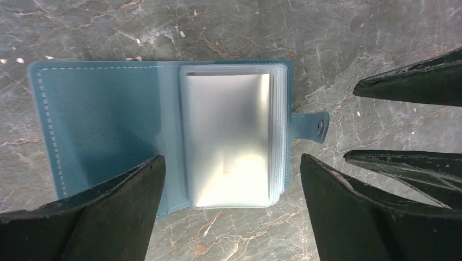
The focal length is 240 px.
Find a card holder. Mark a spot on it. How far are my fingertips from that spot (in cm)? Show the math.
Where the fingertips would meet: pixel (231, 160), depth ≈ 14.9 cm
Card holder: pixel (108, 103), depth ≈ 13.8 cm
Forward = object depth − fingertip depth = 13.8 − 14.9 = -1.1 cm
Right of the fingertips ≈ -7.2 cm
Down from the fingertips ≈ -3.5 cm
Straight-line distance = √(forward² + right² + down²) = √((-1.1)² + (-7.2)² + (-3.5)²) = 8.1 cm
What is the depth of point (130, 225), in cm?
10.0
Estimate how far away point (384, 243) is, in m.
0.067
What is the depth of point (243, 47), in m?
0.165
